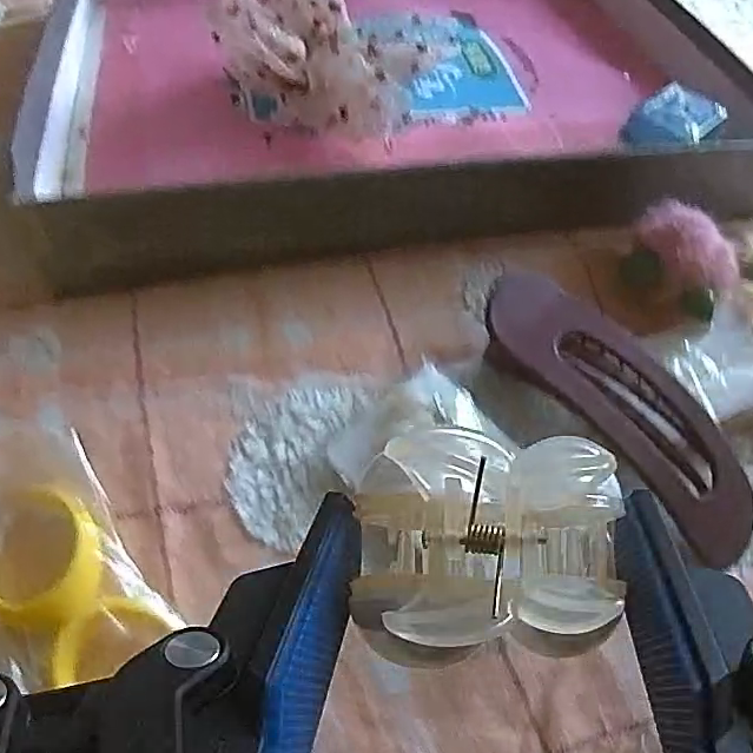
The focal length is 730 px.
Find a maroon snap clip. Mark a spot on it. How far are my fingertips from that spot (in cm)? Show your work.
Where the fingertips would meet: pixel (481, 528), depth ≈ 13.1 cm
Maroon snap clip: pixel (627, 402), depth ≈ 20.1 cm
Ahead = object depth − fingertip depth = 20.1 − 13.1 = 7.0 cm
Right of the fingertips ≈ 4.1 cm
Down from the fingertips ≈ -1.7 cm
Total distance = √(ahead² + right² + down²) = √(7.0² + 4.1² + (-1.7)²) = 8.3 cm
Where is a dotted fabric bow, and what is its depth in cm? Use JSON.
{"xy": [297, 48], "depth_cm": 26.0}
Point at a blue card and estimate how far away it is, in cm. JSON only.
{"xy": [456, 78], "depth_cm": 31.3}
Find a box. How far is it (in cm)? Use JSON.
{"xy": [415, 202], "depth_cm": 22.5}
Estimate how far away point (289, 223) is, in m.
0.213
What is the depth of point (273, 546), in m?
0.173
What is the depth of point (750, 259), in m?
0.259
